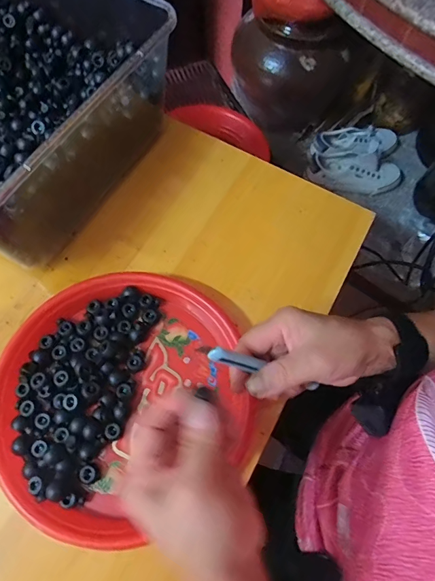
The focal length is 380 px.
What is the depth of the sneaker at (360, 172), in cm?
98.0
